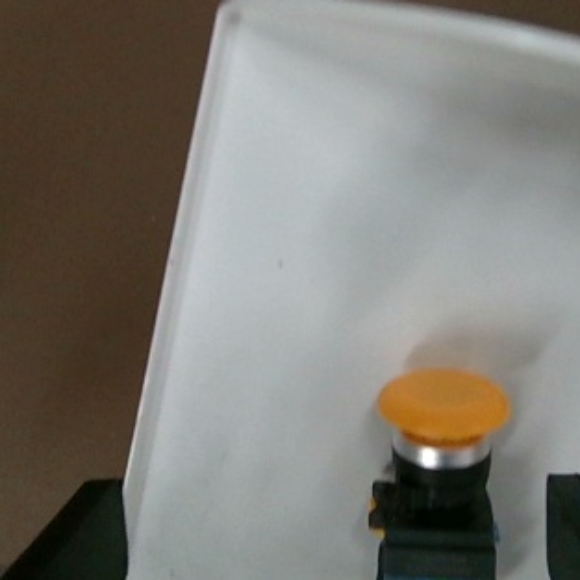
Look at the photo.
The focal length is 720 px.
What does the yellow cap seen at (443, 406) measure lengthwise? 42 mm
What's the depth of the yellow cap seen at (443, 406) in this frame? 223 mm
